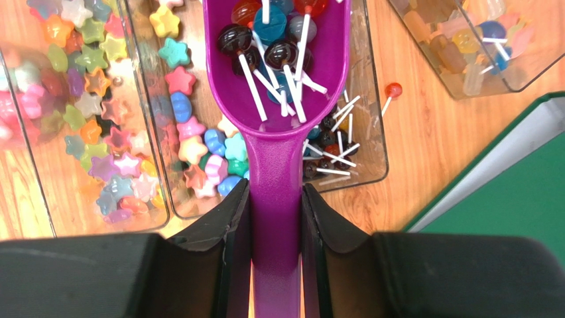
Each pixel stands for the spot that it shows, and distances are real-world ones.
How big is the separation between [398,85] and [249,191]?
0.657 ft

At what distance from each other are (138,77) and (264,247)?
176 mm

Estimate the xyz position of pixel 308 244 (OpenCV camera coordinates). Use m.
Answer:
(0.010, 0.031, 0.102)

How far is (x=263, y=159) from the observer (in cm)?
11.4

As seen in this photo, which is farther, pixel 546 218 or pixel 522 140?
pixel 522 140

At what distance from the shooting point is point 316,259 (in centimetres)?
8.1

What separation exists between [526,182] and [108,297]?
0.970ft

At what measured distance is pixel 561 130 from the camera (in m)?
0.281

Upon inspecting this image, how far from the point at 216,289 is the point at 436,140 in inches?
10.69

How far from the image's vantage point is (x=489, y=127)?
279 millimetres

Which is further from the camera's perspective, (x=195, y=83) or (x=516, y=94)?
(x=516, y=94)

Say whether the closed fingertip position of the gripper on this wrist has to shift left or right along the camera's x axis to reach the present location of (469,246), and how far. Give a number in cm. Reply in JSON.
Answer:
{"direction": "right", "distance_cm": 2.3}

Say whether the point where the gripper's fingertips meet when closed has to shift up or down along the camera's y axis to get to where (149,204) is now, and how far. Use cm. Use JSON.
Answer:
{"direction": "down", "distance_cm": 2.2}

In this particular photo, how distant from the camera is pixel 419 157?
27.4 cm

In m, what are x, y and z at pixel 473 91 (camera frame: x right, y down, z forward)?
(0.167, -0.057, 0.243)

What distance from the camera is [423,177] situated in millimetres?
276

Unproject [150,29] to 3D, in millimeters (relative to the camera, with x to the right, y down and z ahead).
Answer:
(-103, -102, 227)

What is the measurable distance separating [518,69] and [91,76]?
373mm

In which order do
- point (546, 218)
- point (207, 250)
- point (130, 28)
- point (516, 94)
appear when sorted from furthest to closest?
point (516, 94) > point (546, 218) > point (130, 28) > point (207, 250)

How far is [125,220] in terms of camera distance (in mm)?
239

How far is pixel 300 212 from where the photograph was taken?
12.3cm

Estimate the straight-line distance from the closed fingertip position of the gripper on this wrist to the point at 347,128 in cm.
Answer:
12.7

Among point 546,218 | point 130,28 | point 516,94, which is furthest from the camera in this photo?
point 516,94

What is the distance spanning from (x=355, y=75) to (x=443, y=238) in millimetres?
232

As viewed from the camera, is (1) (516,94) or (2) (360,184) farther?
(1) (516,94)

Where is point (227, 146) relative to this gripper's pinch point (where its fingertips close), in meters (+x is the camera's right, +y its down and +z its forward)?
(-0.042, -0.027, 0.084)

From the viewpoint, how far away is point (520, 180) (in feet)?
0.752
